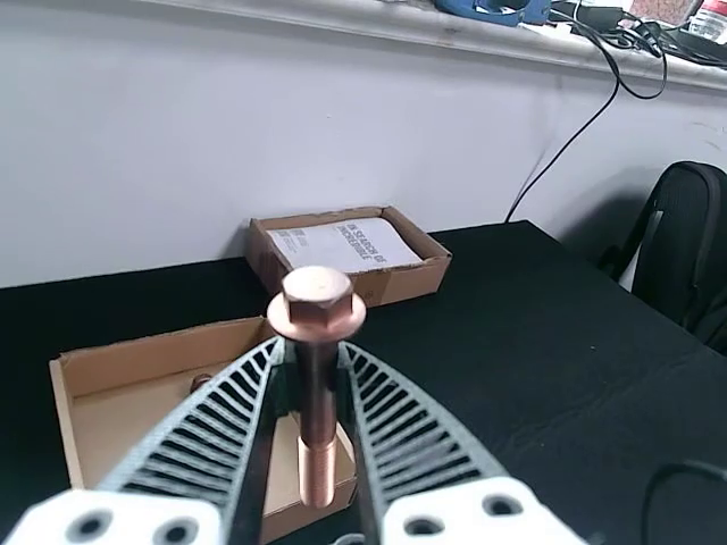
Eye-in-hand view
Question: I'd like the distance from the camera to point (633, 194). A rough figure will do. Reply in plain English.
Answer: In camera coordinates, point (633, 194) has a depth of 0.85 meters.

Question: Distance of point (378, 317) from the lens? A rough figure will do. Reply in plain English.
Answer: From the look of it, point (378, 317) is 0.50 meters from the camera.

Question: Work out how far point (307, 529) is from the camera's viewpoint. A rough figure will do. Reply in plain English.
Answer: Along the camera's viewing axis, point (307, 529) is 0.32 meters out.

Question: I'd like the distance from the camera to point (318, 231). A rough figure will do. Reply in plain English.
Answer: In camera coordinates, point (318, 231) has a depth of 0.52 meters.

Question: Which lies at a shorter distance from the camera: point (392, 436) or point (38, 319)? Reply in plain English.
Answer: Checking point (392, 436) against point (38, 319), the one with less depth is point (392, 436).

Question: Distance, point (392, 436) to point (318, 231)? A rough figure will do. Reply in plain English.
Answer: The Euclidean distance from point (392, 436) to point (318, 231) measures 0.43 meters.

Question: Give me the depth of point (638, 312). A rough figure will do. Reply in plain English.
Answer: The depth of point (638, 312) is 0.64 meters.

